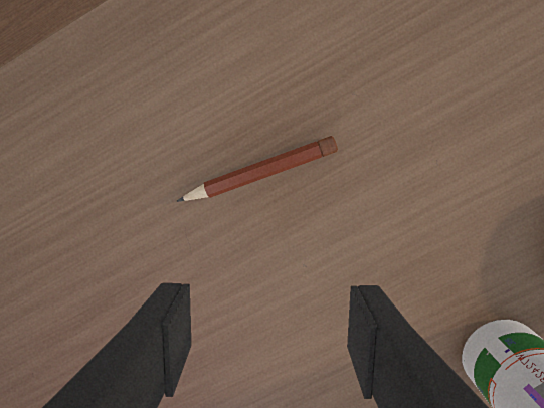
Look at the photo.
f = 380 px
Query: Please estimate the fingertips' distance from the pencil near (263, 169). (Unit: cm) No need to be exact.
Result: around 12 centimeters
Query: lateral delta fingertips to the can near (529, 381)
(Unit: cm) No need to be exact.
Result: 14 centimeters to the right
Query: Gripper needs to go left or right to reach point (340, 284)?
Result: right
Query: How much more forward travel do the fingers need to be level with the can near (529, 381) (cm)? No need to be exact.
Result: around 6 centimeters
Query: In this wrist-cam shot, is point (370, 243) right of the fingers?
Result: yep
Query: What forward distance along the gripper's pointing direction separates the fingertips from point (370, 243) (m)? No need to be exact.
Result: around 0.12 meters
